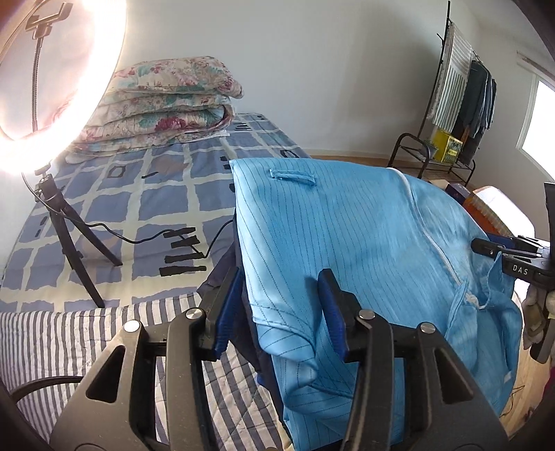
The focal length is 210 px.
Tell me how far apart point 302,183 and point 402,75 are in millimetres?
1982

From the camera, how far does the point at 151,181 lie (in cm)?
50.0

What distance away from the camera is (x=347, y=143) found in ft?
5.286

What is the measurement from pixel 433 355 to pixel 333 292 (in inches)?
2.09

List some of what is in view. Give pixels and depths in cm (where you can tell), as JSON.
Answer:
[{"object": "black tripod", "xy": [66, 238]}, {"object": "checkered bed sheet", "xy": [138, 208], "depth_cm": 41.6}, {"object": "light blue pinstriped jacket", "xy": [346, 225], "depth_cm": 15.0}, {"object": "folded floral quilt", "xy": [162, 104], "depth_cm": 58.2}, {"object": "lit ring light", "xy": [103, 86]}, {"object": "dark navy garment", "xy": [225, 266]}]

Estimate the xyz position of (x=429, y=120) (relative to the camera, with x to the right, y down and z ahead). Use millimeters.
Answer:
(1204, -792, 1244)

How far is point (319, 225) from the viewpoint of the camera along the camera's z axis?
0.139 m

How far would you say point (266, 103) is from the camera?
120.2 centimetres

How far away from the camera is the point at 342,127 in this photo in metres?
1.500

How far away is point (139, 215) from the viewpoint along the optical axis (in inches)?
15.84

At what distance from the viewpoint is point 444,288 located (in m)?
0.136

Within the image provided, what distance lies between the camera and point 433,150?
1394 millimetres

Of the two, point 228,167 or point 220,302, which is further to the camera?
point 228,167

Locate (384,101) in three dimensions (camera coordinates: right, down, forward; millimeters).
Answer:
(895, -1005, 1431)

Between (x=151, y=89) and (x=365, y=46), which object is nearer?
(x=151, y=89)

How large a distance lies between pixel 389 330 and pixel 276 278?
5.3cm

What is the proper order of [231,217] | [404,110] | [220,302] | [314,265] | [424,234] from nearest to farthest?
1. [220,302]
2. [314,265]
3. [424,234]
4. [231,217]
5. [404,110]

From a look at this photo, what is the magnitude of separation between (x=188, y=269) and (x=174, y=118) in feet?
1.944
